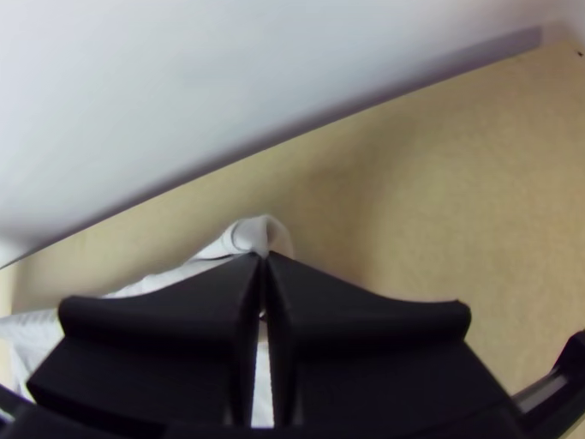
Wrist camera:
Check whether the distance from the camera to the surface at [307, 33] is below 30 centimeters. yes
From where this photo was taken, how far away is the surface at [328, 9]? Measured from the camera, the surface at [328, 9] is 15.9 centimeters away.
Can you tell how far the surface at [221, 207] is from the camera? Seen from the camera, the surface at [221, 207] lies at a depth of 23.3 centimeters.
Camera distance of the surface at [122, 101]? Relative to the camera, the surface at [122, 101] sits at a depth of 18.6 centimeters.
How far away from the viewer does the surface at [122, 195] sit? In camera coordinates, the surface at [122, 195] has a depth of 29.8 centimeters.
